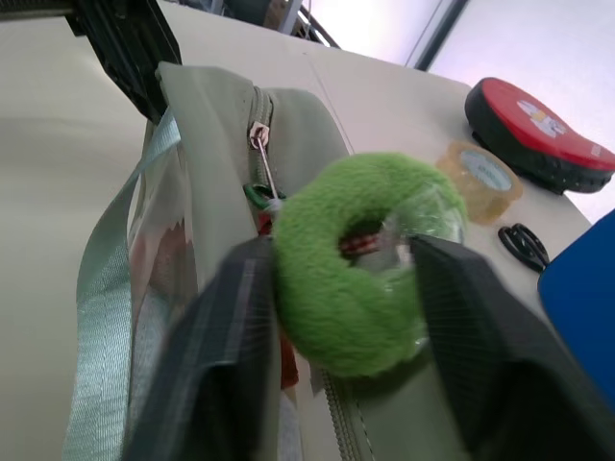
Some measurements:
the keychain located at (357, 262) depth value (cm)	10
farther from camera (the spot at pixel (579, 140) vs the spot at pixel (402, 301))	spot at pixel (579, 140)
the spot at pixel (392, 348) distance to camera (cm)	9
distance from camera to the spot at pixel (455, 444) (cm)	8
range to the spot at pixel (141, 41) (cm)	18
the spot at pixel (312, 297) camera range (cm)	9
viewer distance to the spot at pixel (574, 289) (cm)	36
